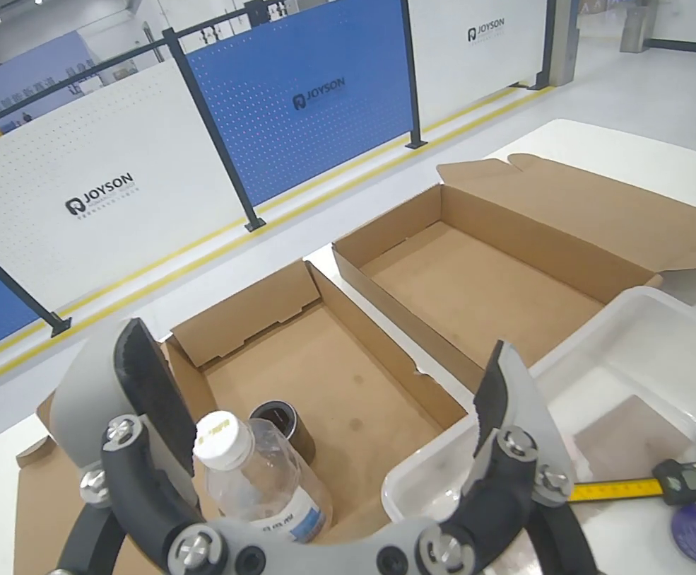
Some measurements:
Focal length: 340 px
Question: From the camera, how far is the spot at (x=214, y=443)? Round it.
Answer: 0.2m.

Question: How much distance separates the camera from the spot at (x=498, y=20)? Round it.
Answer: 2.8m.

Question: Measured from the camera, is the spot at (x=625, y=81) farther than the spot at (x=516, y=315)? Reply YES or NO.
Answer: YES.

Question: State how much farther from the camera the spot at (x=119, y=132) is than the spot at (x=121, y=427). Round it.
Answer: 1.8m.

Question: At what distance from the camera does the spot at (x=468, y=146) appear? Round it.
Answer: 2.6m.

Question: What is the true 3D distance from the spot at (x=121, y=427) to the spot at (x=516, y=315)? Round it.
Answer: 0.4m.

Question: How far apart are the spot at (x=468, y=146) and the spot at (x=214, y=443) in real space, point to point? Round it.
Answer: 2.8m.

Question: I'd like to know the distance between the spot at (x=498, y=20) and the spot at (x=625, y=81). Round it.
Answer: 1.2m.

